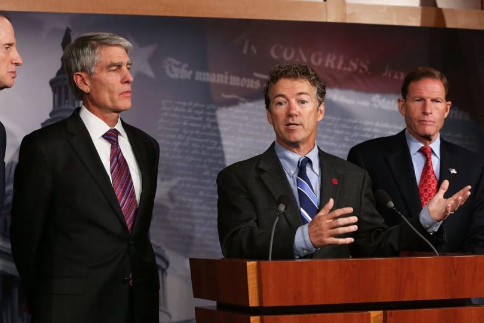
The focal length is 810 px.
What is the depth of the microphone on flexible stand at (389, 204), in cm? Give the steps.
Edge pixels: (375, 191), (439, 255)
Actual size ≈ 35.1 cm
Size in the image = √((439 - 375)² + (255 - 191)²) = 91 px
Depth = focal length × actual size / size in the image = 810 × 35.1 / 91 = 312.4 cm
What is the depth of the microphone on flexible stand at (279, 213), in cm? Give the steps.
Edge pixels: (283, 196), (269, 260)
Actual size ≈ 23.3 cm
Size in the image = √((283 - 269)² + (260 - 196)²) = 66 px
Depth = focal length × actual size / size in the image = 810 × 23.3 / 66 = 286.0 cm
